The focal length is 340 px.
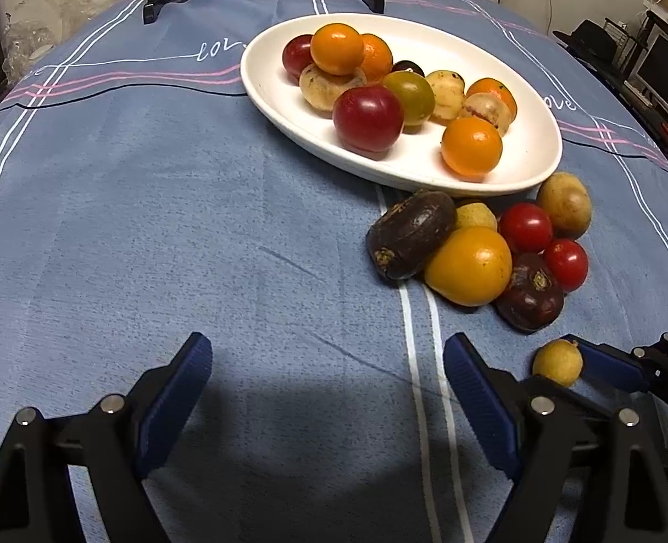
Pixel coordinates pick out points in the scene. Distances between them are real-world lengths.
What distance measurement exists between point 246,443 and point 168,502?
0.043 metres

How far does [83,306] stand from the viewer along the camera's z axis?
131 mm

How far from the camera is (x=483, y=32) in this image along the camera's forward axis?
1.252 feet

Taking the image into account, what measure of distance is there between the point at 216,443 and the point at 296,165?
0.152m

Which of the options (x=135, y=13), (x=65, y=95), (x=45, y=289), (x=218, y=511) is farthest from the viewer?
(x=135, y=13)

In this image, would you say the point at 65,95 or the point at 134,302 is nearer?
the point at 134,302

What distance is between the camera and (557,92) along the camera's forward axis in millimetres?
317

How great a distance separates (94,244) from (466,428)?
20.5cm

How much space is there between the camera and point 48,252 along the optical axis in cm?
14.1

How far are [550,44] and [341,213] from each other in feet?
2.001

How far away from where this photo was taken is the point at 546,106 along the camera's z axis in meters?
0.226

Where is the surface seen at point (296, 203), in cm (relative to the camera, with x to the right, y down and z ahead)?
(-2.0, -3.6, 17.8)

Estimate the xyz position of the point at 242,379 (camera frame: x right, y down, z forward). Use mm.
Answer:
(-37, 44, 130)

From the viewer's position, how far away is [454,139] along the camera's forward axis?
0.596 feet

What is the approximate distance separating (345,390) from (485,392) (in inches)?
2.56

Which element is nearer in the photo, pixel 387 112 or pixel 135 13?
pixel 387 112

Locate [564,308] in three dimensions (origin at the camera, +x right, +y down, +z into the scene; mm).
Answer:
(137, 25, 166)

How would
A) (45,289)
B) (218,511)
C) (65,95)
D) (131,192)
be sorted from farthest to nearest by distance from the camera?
1. (65,95)
2. (131,192)
3. (45,289)
4. (218,511)

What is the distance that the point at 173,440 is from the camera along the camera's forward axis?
0.250 feet

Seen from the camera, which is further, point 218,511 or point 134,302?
point 134,302

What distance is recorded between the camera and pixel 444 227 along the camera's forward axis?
5.54 inches

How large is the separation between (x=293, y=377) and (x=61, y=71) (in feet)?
1.228

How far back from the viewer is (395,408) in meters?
0.132
